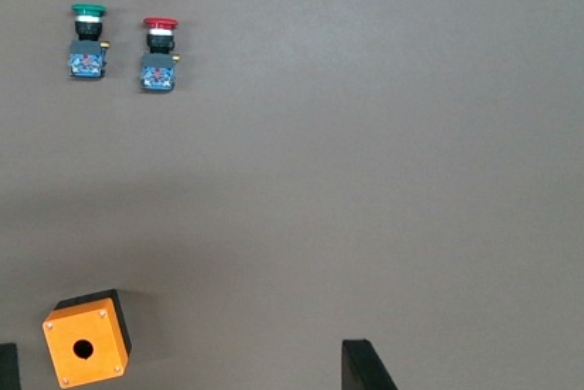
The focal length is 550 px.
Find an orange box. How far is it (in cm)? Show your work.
Position in the image: (87, 333)
Endpoints: (77, 298), (98, 381)
Apparent size = √((98 − 77)² + (381 − 298)²) = 86 px
Real size ≈ 9.4 cm
Distance = focal length × real size ÷ apparent size = 550 × 9.4 ÷ 86 = 60.1 cm
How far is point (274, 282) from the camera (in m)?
0.652
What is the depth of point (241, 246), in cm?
64.7
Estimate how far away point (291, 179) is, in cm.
63.9
